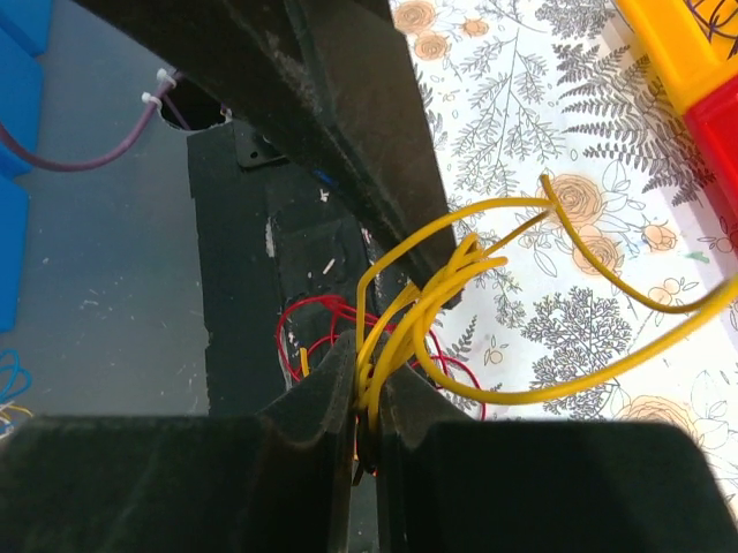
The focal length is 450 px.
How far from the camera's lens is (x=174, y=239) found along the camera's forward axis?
0.343 metres

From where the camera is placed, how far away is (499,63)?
34.7 cm

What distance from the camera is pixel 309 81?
0.067 meters

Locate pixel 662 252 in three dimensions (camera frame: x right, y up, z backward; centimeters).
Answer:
(17.7, 1.7, -27.2)

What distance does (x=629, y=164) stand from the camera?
0.297 m

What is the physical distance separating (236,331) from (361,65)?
10.06 inches

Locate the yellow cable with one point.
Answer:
(444, 287)

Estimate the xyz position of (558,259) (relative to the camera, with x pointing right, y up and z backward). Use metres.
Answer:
(0.118, 0.014, -0.282)

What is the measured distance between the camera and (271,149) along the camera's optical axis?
35.1cm

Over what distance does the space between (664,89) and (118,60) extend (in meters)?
0.467

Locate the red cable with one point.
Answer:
(326, 301)

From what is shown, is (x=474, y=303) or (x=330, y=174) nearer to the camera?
(x=330, y=174)

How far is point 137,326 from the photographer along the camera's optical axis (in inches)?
12.62

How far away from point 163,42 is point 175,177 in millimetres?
329

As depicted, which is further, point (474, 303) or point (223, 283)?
point (223, 283)

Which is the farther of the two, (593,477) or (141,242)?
(141,242)

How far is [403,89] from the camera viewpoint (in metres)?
0.088

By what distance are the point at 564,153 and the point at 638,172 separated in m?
0.048

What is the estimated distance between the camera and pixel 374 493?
254mm
